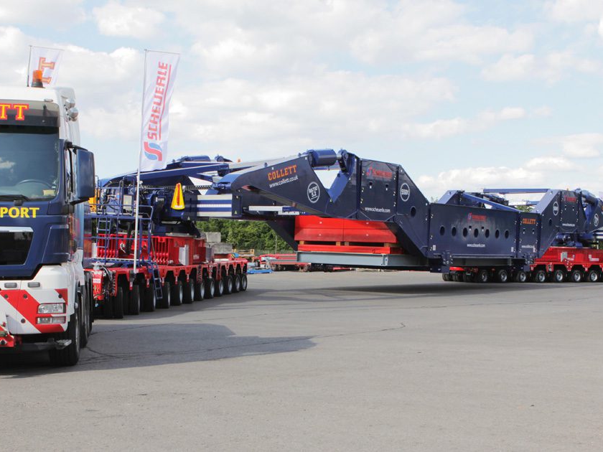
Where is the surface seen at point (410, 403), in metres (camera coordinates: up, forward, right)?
(-1.76, 7.86, 1.08)

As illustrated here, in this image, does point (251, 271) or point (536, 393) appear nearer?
point (536, 393)

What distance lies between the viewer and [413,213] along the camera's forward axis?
26.4 meters

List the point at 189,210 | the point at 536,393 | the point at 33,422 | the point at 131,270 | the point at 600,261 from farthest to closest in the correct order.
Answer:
1. the point at 600,261
2. the point at 189,210
3. the point at 131,270
4. the point at 536,393
5. the point at 33,422

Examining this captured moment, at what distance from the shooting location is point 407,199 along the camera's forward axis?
1030 inches

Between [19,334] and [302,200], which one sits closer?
[19,334]

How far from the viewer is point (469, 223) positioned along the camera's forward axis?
29.3 metres

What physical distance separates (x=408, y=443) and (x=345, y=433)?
560 millimetres

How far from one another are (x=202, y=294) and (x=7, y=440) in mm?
17496

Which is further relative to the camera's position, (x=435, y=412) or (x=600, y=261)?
(x=600, y=261)

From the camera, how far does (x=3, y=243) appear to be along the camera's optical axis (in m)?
8.81

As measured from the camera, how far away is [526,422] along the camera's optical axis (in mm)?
7093

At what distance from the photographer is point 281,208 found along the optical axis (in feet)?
80.4

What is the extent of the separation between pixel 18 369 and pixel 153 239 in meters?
10.9

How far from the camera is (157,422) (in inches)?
272

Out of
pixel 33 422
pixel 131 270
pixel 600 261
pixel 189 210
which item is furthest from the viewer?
pixel 600 261

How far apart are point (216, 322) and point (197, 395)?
833 centimetres

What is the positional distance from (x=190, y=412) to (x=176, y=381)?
1.73 metres

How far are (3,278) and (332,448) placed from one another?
4.73 metres

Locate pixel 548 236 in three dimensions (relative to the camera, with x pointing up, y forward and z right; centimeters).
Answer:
(-45, 3430, 1057)

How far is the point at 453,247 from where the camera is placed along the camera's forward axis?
28.3 meters

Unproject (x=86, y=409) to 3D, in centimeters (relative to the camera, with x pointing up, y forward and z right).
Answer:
(-174, 741, -204)

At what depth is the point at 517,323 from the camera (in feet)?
56.9
